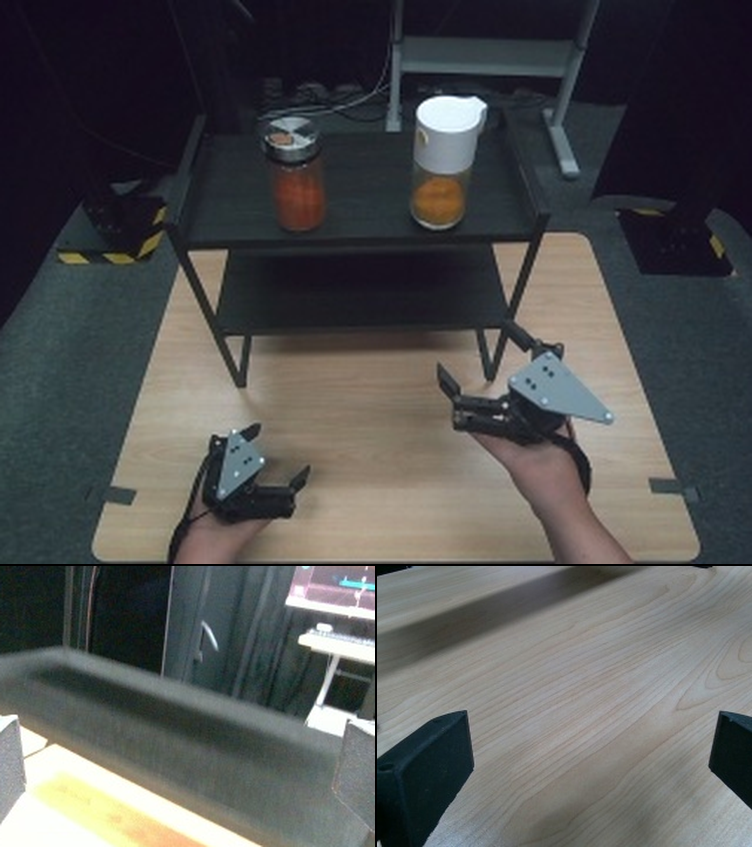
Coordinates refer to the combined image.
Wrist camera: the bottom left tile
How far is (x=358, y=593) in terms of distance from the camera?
1.51m

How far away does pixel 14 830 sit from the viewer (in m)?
0.32

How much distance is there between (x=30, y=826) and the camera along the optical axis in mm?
329

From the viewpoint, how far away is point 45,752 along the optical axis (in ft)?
1.47

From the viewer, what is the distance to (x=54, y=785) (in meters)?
0.39

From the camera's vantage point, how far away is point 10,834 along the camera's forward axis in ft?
1.04

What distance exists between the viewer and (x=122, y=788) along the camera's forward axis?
0.42 metres

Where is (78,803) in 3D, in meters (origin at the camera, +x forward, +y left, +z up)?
(0.375, 0.131, -0.116)

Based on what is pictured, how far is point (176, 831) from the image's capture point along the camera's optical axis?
1.213 ft

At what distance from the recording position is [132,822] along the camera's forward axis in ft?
1.20

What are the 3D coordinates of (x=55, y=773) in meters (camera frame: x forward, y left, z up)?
(0.414, 0.175, -0.089)

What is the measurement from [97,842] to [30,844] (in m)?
0.07

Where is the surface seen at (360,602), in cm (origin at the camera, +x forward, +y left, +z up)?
(151.8, -75.9, 46.2)
